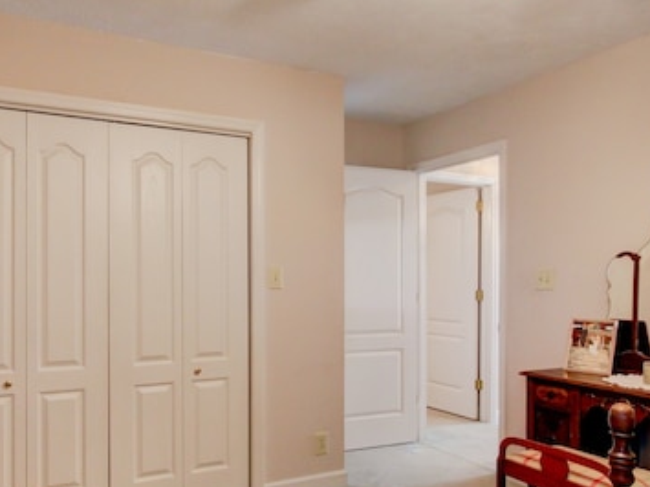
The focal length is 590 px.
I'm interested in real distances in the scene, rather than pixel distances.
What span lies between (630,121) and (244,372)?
237 cm

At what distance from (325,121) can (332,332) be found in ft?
4.02

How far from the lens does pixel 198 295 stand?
304cm

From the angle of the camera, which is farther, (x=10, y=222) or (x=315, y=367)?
(x=315, y=367)

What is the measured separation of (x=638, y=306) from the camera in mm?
3109

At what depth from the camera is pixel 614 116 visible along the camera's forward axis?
10.7ft

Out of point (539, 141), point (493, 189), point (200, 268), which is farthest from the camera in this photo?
point (493, 189)

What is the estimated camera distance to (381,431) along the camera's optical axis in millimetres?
4358

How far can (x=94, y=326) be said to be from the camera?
8.97 ft

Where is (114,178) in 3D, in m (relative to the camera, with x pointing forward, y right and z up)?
(2.81, -1.04, 0.32)

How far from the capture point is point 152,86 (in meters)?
2.91

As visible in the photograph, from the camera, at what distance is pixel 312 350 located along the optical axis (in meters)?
3.37

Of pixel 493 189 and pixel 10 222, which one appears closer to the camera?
pixel 10 222

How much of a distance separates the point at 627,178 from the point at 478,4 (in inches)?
49.0

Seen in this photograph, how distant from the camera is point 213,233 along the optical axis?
3.10 meters

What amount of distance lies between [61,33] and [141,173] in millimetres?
736

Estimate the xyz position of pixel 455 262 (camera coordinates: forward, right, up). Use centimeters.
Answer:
(545, 114, -18)

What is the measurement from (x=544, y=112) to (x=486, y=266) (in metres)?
1.93

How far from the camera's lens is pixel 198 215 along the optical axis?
3.06 metres

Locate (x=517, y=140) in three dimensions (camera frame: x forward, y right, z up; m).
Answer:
(3.78, 1.16, 0.63)

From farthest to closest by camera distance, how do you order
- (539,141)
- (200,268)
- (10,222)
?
(539,141)
(200,268)
(10,222)

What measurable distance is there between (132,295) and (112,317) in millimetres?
145

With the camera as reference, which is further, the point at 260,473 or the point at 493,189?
the point at 493,189
